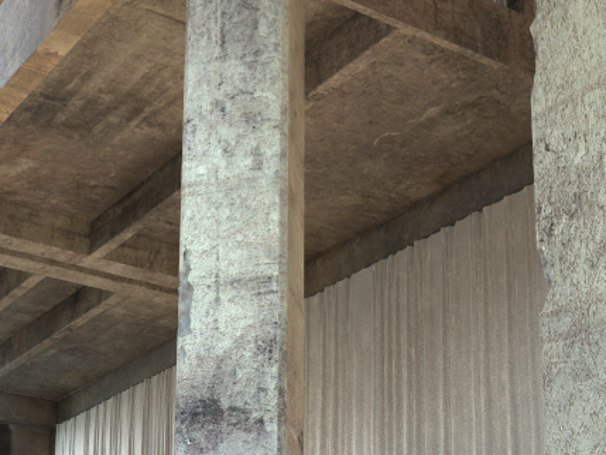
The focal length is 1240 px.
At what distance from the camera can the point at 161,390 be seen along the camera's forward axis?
76.0 ft

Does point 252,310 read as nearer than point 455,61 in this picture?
Yes

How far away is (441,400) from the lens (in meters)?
16.5

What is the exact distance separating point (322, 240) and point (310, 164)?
100 inches

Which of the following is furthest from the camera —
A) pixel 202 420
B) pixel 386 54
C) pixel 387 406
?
pixel 387 406

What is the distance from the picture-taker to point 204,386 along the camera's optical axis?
3546mm

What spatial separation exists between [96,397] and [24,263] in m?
7.66

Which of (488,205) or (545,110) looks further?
(488,205)

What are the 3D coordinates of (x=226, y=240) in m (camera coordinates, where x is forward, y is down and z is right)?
(3.72, 0.04, -0.23)

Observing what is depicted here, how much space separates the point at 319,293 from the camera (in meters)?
19.6

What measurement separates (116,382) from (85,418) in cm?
122

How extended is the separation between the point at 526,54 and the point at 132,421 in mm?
12624

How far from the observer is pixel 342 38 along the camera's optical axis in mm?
14121

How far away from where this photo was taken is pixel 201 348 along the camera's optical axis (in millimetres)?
3594

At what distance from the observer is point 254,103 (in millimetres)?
3882

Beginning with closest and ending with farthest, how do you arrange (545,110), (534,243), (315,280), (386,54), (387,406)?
(545,110) < (386,54) < (534,243) < (387,406) < (315,280)

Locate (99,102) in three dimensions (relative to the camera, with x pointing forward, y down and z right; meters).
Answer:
(15.67, -1.49, -2.49)

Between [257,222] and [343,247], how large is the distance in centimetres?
1593

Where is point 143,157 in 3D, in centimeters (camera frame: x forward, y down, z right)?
(1698, -91, -213)

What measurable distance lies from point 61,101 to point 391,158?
4.42m

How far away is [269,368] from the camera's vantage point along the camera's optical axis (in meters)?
3.54

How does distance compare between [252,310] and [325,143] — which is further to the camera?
[325,143]

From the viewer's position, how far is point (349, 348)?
18.6 meters
